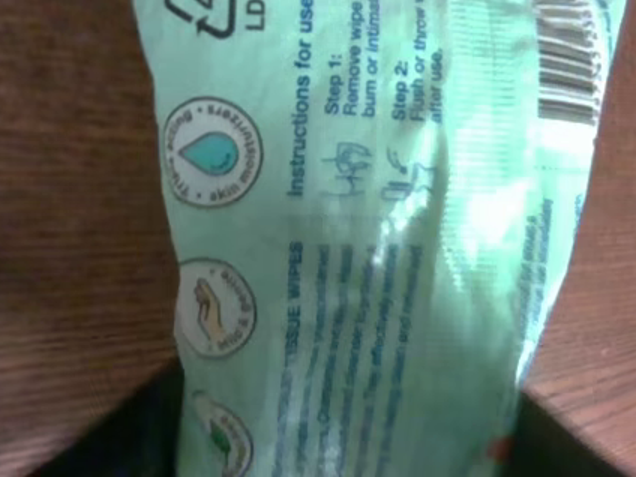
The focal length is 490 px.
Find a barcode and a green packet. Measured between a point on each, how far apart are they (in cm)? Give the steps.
Barcode: pixel (570, 44), depth ≈ 7.2 cm
Green packet: pixel (380, 69), depth ≈ 6.4 cm
Gap across the image ≈ 3.0 cm
Depth gap = 7.2 − 6.4 = 0.8 cm
Distance = √(gap across the image² + depth gap²) = √(3.0² + 0.8²) = 3.1 cm
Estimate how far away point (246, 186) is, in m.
0.063
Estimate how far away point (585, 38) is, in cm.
7.4
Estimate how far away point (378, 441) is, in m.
0.068
